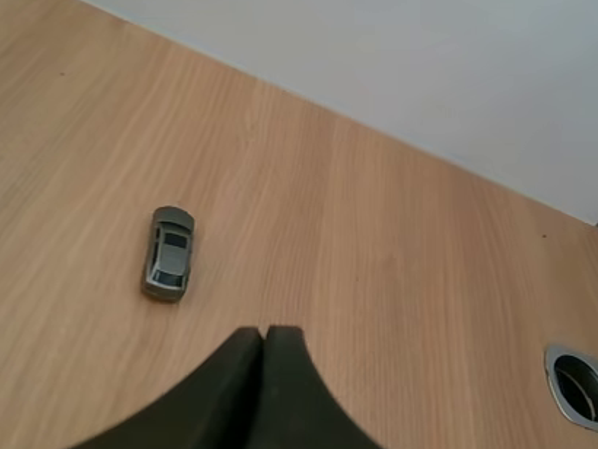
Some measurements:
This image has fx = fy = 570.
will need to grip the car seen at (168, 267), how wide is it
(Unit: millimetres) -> roughly 25 mm
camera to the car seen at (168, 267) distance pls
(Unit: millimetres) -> roughly 330 mm
